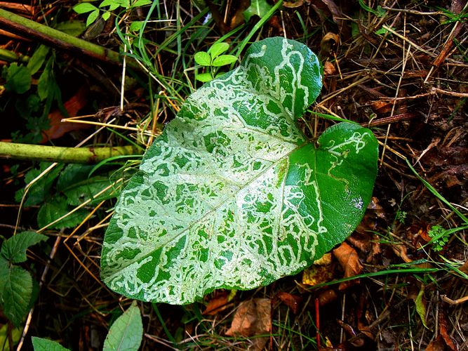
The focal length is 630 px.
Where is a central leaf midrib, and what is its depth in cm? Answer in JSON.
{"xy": [210, 210], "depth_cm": 37.3}
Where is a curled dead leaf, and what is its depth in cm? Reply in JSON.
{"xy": [348, 263], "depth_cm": 40.4}
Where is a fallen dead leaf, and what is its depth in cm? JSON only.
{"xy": [71, 111], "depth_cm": 50.1}
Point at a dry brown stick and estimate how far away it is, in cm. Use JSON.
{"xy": [389, 120], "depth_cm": 40.0}
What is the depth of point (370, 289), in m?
0.401
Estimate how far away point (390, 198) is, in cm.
40.3
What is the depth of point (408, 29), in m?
0.406
